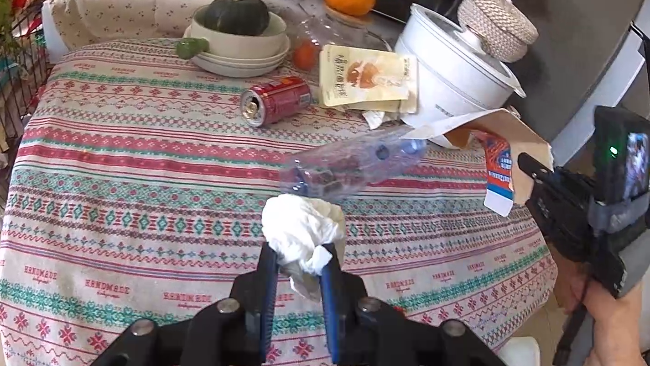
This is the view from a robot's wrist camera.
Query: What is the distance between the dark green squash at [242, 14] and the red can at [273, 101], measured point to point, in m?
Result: 0.157
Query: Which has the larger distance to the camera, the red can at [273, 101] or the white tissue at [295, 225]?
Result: red can
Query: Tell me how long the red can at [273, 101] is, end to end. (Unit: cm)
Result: 9.5
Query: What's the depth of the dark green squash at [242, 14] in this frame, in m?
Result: 0.347
